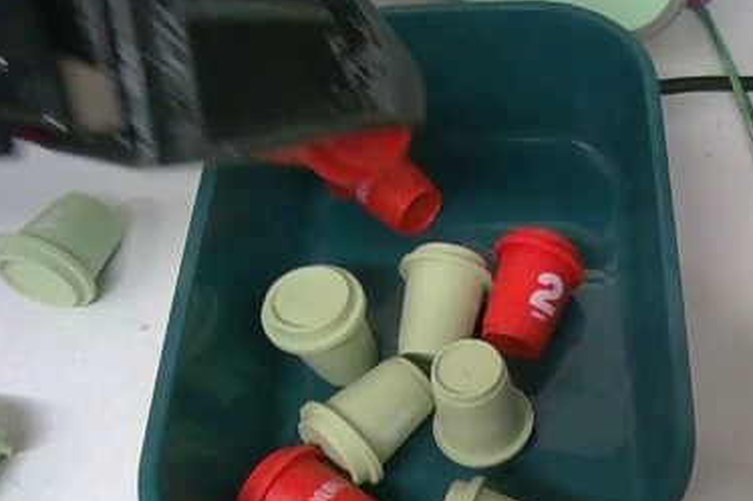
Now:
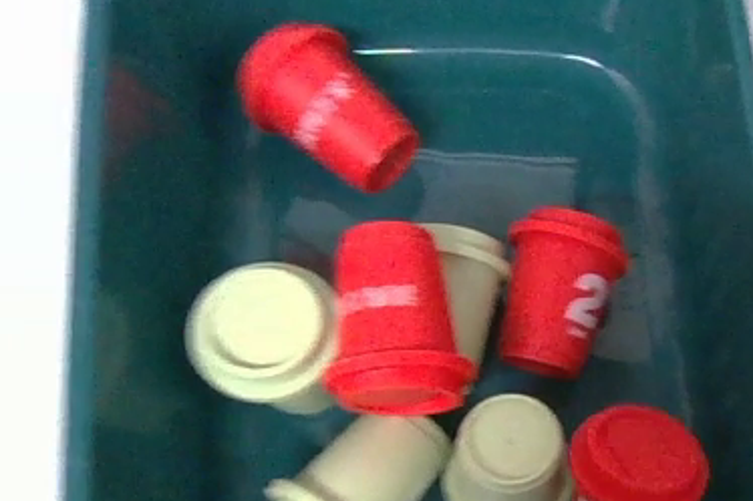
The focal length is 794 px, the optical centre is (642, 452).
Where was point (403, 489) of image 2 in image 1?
[395, 414]
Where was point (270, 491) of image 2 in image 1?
[304, 410]
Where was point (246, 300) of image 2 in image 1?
[298, 284]
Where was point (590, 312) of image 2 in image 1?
[549, 302]
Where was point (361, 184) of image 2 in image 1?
[397, 226]
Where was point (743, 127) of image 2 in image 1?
[651, 155]
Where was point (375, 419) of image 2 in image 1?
[383, 369]
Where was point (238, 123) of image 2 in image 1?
[320, 194]
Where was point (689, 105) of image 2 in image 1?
[632, 157]
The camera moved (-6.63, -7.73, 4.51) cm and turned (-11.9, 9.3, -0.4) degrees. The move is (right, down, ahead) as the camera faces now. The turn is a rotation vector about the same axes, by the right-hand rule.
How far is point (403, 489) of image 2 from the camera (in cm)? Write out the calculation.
In image 1: (395, 414)
Lens distortion: small
With the camera's turn undone = (395, 414) rotated by (11.9, -9.3, 0.4) degrees = (234, 233)
Disparity in y = 233 - 489 = -256 px
Pixels from centre = 233 - 452 = -219 px
Depth = (focal length × move down - pixels from centre × move ahead) / disparity = (794 × (-7.73) - (-219) × 4.51) / (-256) = (-6137.62 - (-987.69)) / (-256) = -5149.93 / (-256) = 20.1 cm
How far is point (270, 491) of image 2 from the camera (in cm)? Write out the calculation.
In image 1: (304, 410)
Lens distortion: small
With the camera's turn undone = (304, 410) rotated by (11.9, -9.3, 0.4) degrees = (124, 225)
Disparity in y = 225 - 491 = -266 px
Pixels from centre = 225 - 452 = -227 px
Depth = (focal length × move down - pixels from centre × move ahead) / disparity = (794 × (-7.73) - (-227) × 4.51) / (-266) = (-6137.62 - (-1023.77)) / (-266) = -5113.85 / (-266) = 19.2 cm
